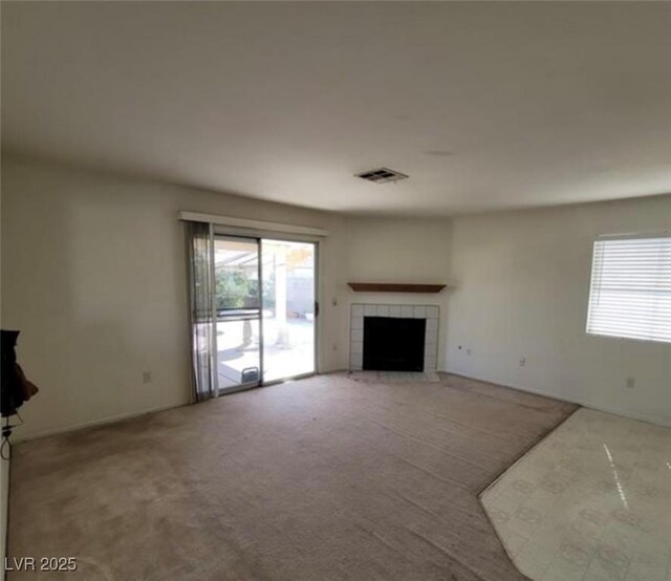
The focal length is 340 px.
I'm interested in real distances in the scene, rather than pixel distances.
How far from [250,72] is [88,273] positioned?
8.66 feet

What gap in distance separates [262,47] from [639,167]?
2936 millimetres

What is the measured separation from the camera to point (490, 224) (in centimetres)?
483

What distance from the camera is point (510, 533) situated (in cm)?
202

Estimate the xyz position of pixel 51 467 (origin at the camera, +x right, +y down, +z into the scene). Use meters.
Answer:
(-2.13, 1.32, 2.54)

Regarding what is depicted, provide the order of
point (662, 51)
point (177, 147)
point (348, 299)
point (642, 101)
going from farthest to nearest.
point (348, 299)
point (177, 147)
point (642, 101)
point (662, 51)

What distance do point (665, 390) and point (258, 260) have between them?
4.71 m

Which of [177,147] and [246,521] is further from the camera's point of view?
[177,147]

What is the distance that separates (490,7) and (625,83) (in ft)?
2.95

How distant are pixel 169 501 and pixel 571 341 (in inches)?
176

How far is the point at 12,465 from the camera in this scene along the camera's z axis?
255cm

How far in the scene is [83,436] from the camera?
3012 mm

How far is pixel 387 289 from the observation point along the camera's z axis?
5.17 m

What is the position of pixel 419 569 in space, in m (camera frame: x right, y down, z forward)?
(0.43, 1.44, 1.74)

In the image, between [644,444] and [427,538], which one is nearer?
[427,538]

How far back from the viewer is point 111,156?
8.77 ft

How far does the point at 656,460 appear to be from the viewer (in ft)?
9.31

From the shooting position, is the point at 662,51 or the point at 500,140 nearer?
the point at 662,51

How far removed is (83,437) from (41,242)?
1737 mm

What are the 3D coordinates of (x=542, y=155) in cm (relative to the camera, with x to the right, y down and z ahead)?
(148, -97, 243)

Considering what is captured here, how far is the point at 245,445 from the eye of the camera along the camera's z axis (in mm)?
2945

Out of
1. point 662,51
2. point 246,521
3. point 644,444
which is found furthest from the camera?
point 644,444

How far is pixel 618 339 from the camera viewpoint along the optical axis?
3816 millimetres
